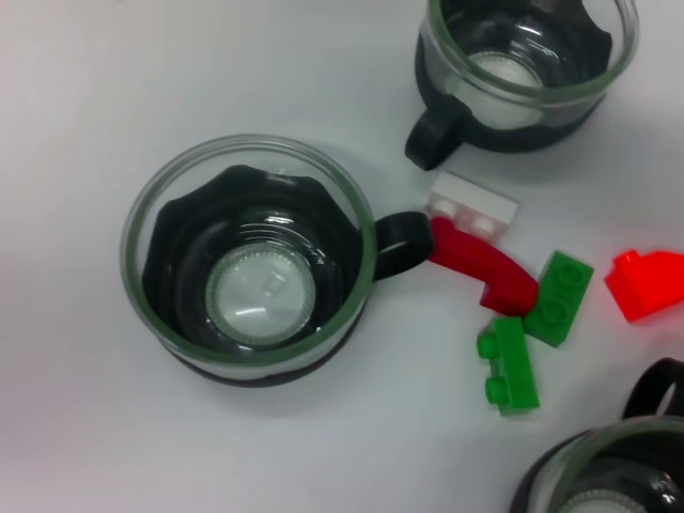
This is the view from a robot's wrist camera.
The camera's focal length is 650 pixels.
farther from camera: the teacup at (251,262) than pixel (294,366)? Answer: Yep
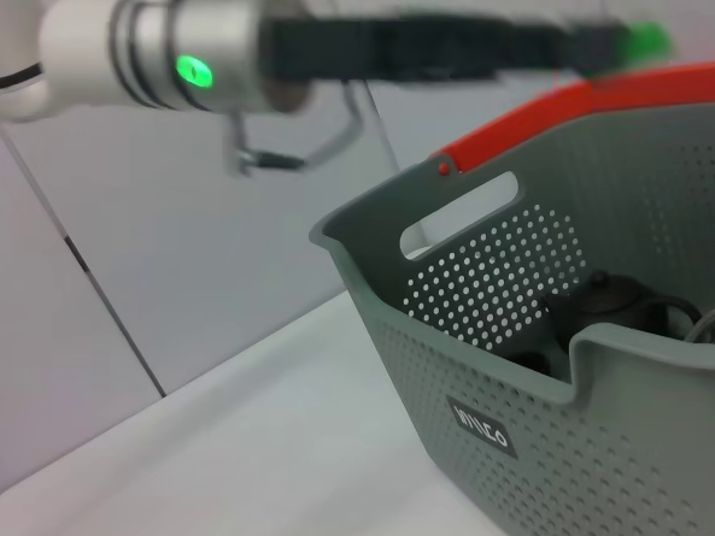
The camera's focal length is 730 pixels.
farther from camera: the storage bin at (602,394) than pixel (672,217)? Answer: Nope
